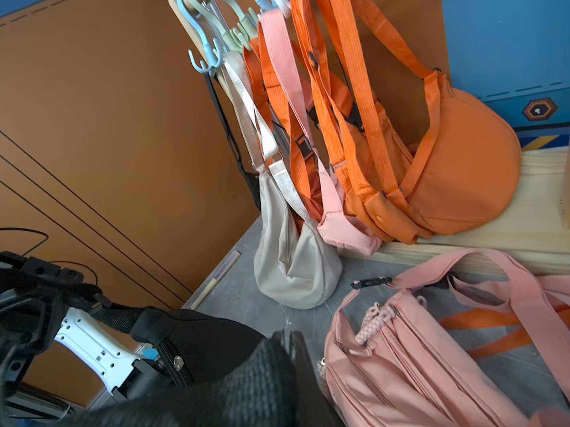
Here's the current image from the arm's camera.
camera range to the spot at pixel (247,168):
33 in
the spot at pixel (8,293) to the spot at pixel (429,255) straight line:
21 in
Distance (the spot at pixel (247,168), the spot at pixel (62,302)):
27 in
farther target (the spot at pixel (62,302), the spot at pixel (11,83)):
the spot at pixel (11,83)
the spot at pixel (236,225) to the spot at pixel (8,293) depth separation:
30 in
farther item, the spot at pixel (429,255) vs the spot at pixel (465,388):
the spot at pixel (429,255)
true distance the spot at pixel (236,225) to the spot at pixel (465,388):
30 in
